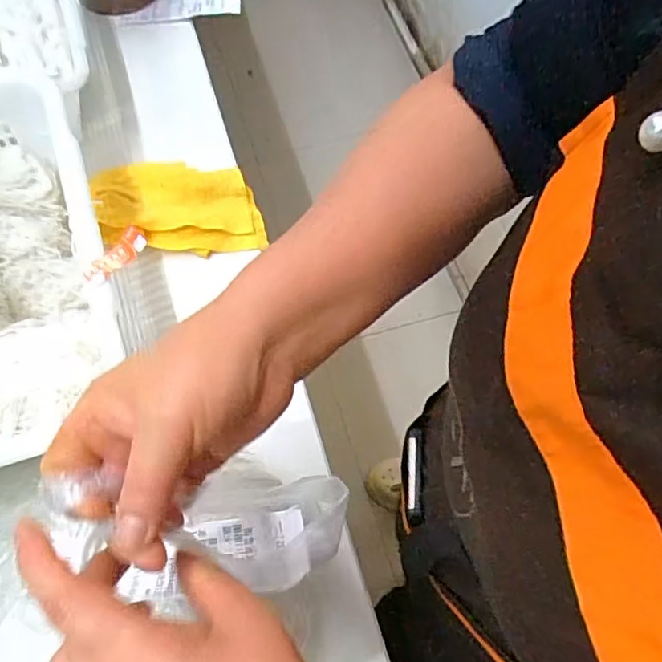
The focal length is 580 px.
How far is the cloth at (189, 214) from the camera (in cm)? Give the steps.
Endpoints: (94, 208), (258, 208)
Physical size: about 17.7 cm
Size in the image = 258 - 94 = 164 px
Distance from the camera = focal length * physical size / size in the image = 580 * 17.7 / 164 = 62.6 cm
